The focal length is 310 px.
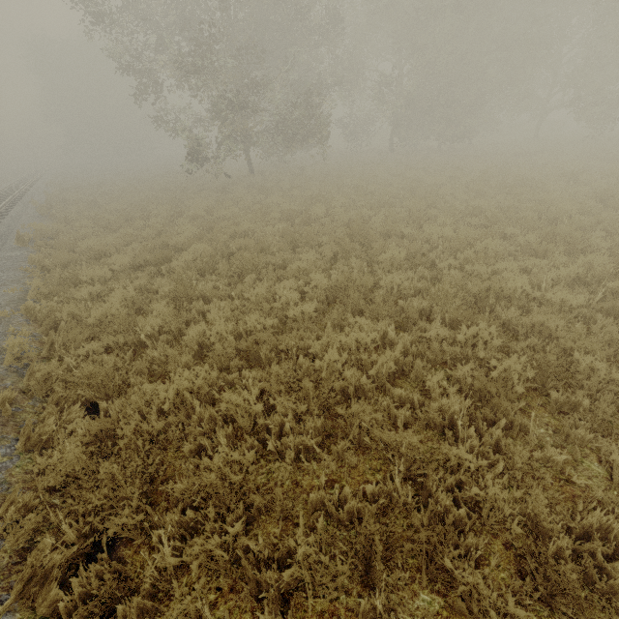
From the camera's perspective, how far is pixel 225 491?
296 cm

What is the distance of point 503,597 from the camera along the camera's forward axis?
240 cm

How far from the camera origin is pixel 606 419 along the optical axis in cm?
349

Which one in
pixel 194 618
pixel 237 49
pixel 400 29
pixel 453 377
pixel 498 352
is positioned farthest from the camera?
pixel 400 29

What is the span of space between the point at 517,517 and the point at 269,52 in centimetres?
2578

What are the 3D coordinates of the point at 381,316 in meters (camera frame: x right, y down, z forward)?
(1.31, 0.13, 5.64)

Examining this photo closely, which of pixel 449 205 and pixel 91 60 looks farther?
pixel 91 60

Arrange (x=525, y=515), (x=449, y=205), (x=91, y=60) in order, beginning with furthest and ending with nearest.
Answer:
1. (x=91, y=60)
2. (x=449, y=205)
3. (x=525, y=515)

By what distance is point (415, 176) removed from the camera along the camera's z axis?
17.6 meters

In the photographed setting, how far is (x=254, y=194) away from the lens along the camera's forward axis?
1673 cm

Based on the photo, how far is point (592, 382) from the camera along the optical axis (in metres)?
3.91

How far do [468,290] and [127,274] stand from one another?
810 cm

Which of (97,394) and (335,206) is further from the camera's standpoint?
(335,206)

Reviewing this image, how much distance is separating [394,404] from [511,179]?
610 inches

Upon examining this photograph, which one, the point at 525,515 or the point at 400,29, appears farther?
the point at 400,29

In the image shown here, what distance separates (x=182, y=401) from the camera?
4.61 metres

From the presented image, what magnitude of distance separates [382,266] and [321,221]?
490 centimetres

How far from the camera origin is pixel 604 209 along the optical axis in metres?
9.56

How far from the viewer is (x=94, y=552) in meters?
3.01

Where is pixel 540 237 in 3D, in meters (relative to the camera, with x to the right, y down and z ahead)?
(5.83, -1.82, 7.83)

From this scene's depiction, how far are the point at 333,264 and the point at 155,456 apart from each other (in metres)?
6.36

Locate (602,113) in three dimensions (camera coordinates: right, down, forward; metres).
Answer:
(20.00, -13.39, 21.16)
